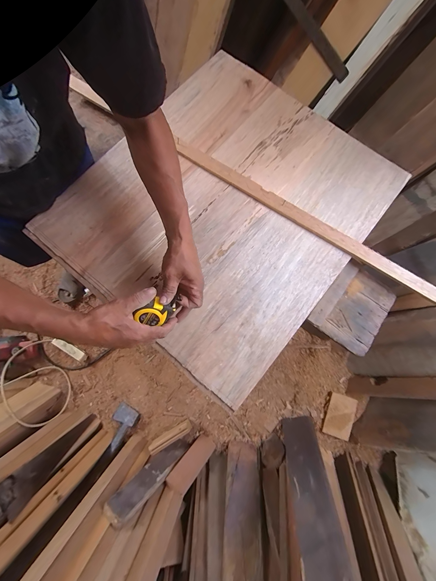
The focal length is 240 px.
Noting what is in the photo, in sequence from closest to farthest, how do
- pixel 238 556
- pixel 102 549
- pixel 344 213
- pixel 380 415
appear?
pixel 344 213
pixel 102 549
pixel 238 556
pixel 380 415

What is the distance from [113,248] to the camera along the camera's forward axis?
0.541m

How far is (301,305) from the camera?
1.739 ft

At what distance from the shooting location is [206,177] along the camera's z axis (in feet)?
1.913

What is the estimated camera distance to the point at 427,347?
80.0 centimetres

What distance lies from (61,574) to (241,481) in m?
0.573

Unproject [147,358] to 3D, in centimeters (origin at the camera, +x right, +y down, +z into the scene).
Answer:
(-33.2, 32.2, 113.1)

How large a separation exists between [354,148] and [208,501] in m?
1.231

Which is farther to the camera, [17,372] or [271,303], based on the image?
[17,372]

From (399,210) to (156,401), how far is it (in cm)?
118.2

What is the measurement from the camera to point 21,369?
1090mm

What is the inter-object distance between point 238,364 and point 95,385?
91.7 centimetres

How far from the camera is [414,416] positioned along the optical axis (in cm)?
82.3

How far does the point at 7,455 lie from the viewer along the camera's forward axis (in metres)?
0.787

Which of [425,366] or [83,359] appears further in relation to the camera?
[83,359]

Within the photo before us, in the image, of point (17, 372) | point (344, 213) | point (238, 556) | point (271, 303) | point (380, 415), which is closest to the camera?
point (271, 303)

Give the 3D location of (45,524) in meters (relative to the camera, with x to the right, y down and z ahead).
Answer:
(-0.548, 0.745, 0.760)

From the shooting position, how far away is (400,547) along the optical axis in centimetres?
75.4

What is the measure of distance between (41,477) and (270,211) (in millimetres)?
1058

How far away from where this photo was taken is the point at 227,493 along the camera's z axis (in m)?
0.868

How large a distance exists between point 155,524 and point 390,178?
1.194m

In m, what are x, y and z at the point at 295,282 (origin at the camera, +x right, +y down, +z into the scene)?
(0.176, -0.018, 0.540)

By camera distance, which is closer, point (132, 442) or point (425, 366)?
point (425, 366)
